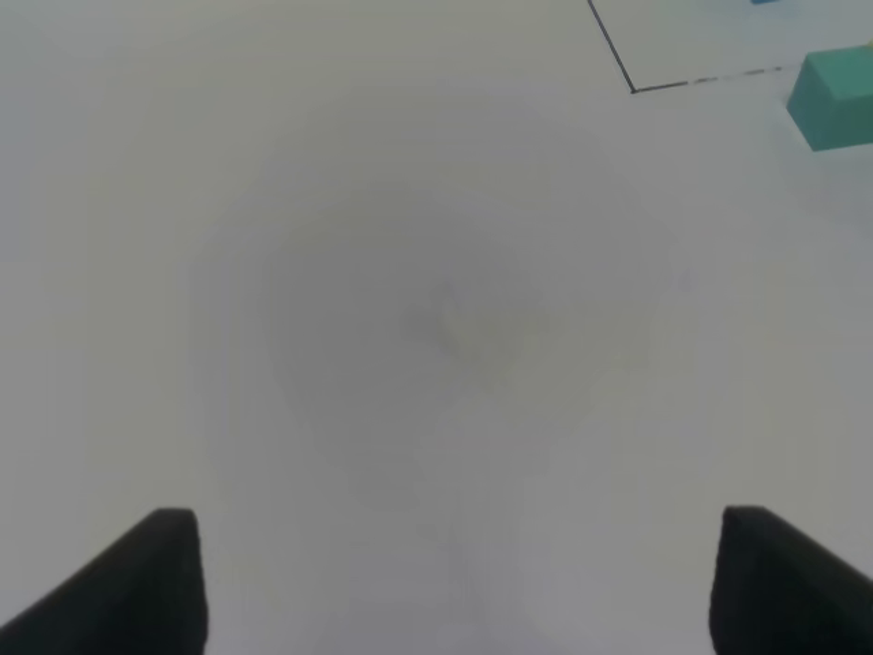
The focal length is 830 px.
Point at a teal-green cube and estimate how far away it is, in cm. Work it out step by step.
Location: (835, 97)
Opposite edges: (830, 51), (830, 149)
Size in the image = 149 - 51 = 98 px
Physical size ~ 5.6 cm
Distance = focal length * physical size / size in the image = 830 * 5.6 / 98 = 47.4 cm
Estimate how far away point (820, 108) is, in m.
0.474
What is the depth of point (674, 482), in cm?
36.9
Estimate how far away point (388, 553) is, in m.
0.357
